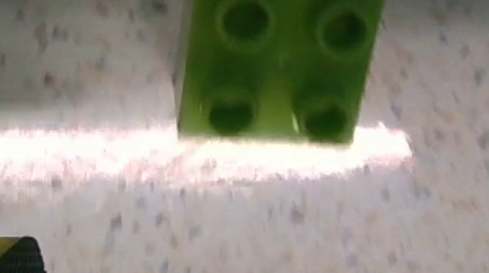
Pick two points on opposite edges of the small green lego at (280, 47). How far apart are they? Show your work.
Actual span ≈ 3.1 cm
Edge pixels: (184, 36), (370, 58)
Span in pixels = sqrt((370 - 184)^2 + (58 - 36)^2) = 187 px
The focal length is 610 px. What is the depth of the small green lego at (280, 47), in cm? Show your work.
Depth = focal length * actual span / span in pixels = 610 * 3.1 / 187 = 10.1 cm
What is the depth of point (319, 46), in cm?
10.0
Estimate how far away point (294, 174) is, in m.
0.133
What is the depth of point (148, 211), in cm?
13.1
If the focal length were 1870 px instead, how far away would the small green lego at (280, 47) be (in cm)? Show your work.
Depth = focal length * actual span / span in pixels = 1870 * 3.1 / 187 = 31.0 cm
